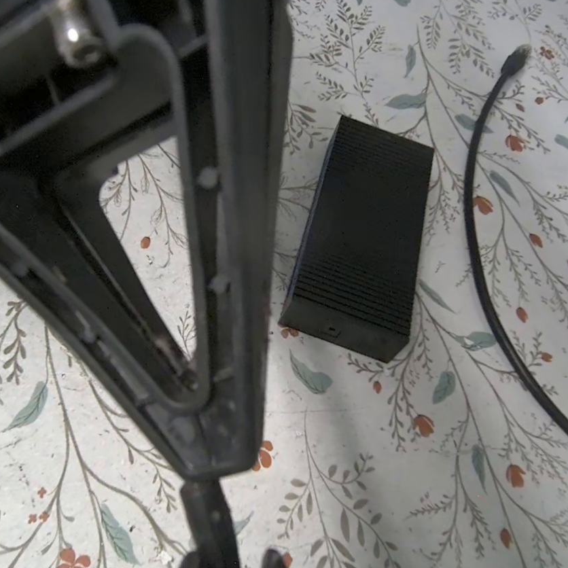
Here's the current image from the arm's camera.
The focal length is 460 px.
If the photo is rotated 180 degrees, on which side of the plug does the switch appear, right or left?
left
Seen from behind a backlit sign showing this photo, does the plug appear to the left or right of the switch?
right
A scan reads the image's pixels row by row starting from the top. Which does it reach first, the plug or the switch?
the switch
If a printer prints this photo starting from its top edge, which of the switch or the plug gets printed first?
the switch
